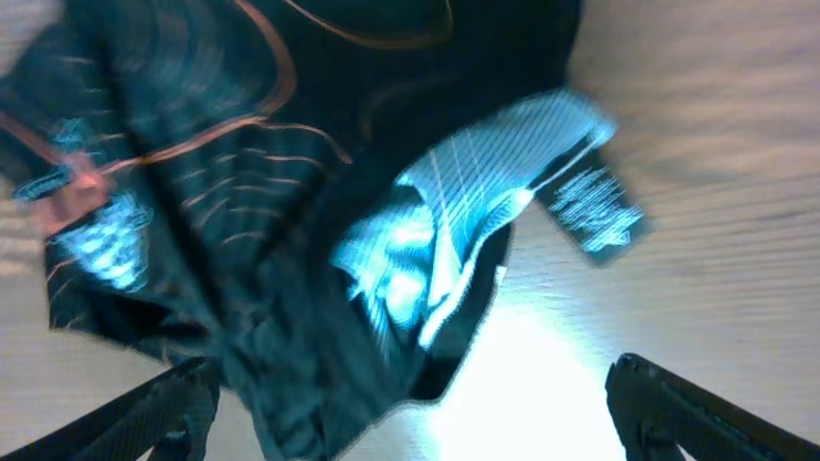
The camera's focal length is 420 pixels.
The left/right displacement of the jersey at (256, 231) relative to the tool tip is 6.0 cm to the left.
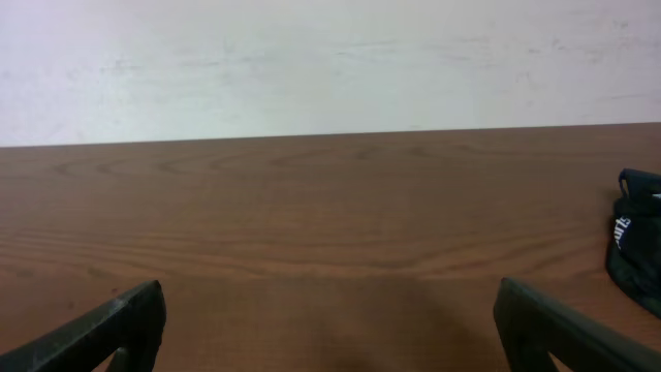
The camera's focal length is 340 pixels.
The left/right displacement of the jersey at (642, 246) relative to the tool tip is 27.2 cm to the right.
